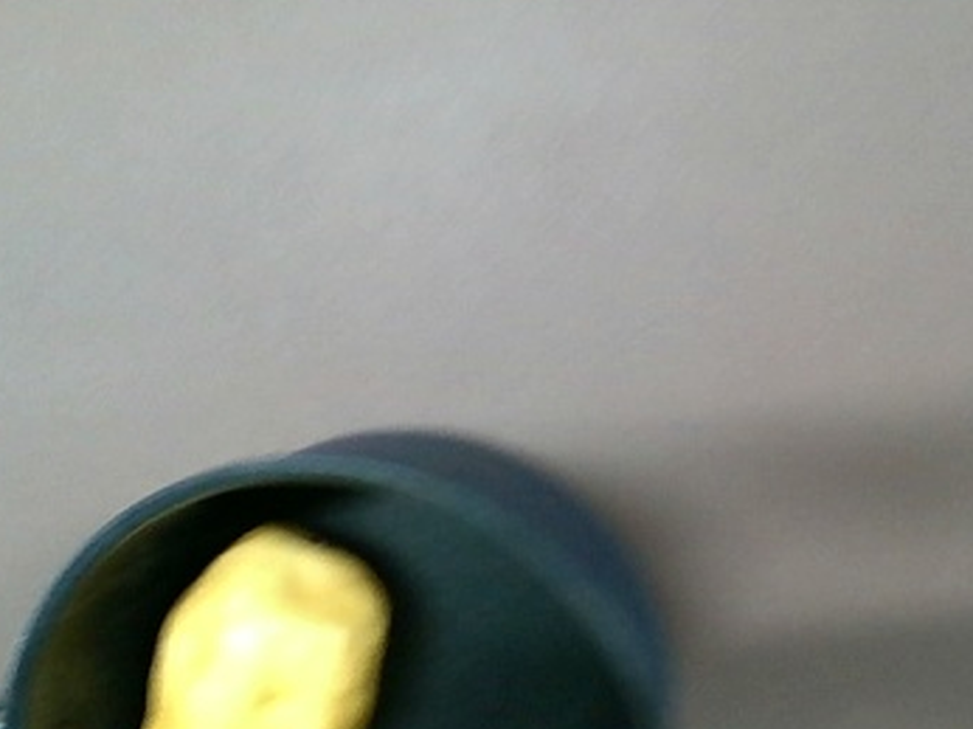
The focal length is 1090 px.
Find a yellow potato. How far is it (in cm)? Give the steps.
Position in the image: (260, 696)
Edge pixels: (157, 658), (369, 712)
Size in the image = sqrt((369 - 157)^2 + (712 - 658)^2) = 219 px
Real size ≈ 5.8 cm
Depth = focal length * real size / size in the image = 1090 * 5.8 / 219 = 28.9 cm
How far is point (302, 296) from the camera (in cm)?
33.1
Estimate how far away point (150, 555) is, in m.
0.272
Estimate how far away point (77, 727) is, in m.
0.280
